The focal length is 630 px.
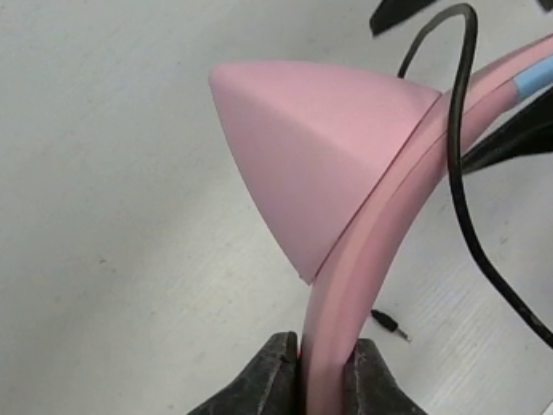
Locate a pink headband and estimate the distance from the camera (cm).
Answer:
[376,195], 12.1 cm

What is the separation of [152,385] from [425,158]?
34.5 cm

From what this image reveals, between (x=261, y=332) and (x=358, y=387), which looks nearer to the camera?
(x=358, y=387)

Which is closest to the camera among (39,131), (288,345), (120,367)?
(288,345)

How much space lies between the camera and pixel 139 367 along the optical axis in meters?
0.423

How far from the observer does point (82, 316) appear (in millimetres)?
429

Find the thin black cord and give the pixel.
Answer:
(481, 260)

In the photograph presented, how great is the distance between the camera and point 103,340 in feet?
1.399

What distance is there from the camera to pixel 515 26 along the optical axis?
491 millimetres

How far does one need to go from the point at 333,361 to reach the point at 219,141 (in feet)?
1.157

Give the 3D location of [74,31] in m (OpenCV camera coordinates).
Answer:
(-0.140, -0.122, 0.473)

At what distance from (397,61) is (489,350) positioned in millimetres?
227

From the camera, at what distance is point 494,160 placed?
287 mm

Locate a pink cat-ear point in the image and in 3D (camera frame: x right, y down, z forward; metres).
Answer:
[304, 147], at (0.006, -0.012, 0.128)

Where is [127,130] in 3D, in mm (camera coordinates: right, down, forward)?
(-102, -52, 459)

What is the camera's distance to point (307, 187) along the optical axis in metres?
0.128

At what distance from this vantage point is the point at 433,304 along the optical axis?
44.0 cm

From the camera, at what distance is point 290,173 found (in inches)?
5.11

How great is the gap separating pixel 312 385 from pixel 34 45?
41.5cm
